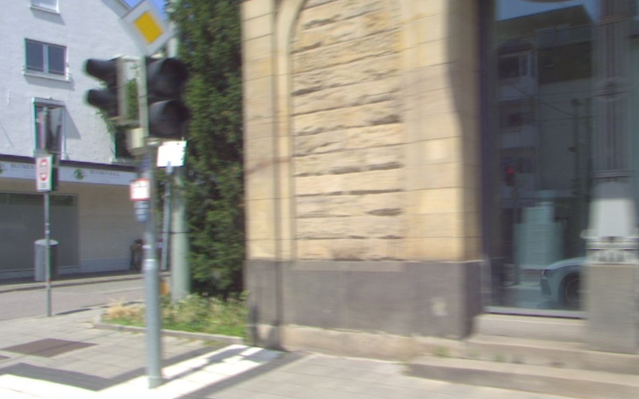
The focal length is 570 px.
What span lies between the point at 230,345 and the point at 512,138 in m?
6.09

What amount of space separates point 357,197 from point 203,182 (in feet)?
12.9

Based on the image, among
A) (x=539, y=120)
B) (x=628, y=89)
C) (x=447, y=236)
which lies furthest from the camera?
(x=539, y=120)

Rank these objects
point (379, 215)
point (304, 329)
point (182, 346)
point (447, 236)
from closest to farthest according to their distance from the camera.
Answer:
point (447, 236) → point (379, 215) → point (304, 329) → point (182, 346)

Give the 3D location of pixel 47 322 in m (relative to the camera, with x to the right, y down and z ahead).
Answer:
(-4.45, 1.97, 10.05)

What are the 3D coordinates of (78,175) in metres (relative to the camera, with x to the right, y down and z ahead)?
(-7.50, -0.70, 19.31)

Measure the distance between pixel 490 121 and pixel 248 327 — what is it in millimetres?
3706

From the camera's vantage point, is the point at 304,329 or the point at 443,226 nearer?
the point at 443,226

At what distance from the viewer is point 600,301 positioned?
4621mm

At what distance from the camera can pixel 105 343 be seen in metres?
7.85

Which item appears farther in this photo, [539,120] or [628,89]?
[539,120]

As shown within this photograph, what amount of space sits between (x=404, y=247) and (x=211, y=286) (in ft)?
15.4

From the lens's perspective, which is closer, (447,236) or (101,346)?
(447,236)

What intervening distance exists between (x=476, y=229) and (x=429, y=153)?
88 cm

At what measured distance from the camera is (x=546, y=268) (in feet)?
19.6

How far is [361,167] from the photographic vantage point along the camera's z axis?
6.30m

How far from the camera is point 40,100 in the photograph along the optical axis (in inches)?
1025

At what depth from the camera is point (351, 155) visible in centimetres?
640

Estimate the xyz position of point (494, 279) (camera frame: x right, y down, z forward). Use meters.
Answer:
(1.84, 0.81, 5.85)

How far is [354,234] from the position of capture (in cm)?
633

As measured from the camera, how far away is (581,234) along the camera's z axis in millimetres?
9167

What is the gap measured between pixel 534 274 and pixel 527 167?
406cm

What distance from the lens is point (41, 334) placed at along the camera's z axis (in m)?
8.97
